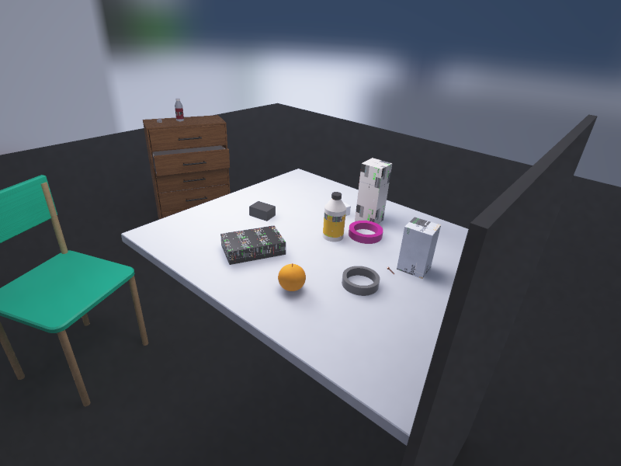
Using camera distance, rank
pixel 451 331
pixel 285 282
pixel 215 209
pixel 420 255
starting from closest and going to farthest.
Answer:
pixel 451 331 < pixel 285 282 < pixel 420 255 < pixel 215 209

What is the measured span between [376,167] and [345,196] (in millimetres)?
307

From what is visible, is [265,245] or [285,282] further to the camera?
[265,245]

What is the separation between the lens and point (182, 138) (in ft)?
8.958

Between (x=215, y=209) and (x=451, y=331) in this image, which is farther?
(x=215, y=209)

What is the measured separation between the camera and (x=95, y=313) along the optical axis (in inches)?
86.96

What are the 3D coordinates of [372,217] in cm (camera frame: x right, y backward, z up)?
(20.1, -128.7, 5.2)

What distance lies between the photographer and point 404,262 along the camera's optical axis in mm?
1073

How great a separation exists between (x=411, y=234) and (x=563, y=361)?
163.0cm

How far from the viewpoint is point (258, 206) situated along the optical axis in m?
1.312

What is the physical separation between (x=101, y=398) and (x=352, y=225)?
54.69 inches

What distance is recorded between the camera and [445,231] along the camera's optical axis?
1.305m

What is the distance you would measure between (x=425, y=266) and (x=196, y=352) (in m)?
1.399

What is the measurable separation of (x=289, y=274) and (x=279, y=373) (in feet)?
3.678

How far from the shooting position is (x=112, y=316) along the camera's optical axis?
7.199 feet

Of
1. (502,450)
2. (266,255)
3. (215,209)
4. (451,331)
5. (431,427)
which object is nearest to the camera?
(451,331)

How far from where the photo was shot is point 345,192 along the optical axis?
1.539 metres

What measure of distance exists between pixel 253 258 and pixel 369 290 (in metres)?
0.332

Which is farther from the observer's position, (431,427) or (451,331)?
(431,427)

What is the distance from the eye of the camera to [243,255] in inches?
42.44

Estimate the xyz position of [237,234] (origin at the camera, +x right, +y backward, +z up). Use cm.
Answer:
(-20.9, -113.6, -0.6)

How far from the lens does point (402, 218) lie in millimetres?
1368

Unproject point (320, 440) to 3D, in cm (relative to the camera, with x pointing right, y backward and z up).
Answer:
(4.3, -162.7, -85.5)
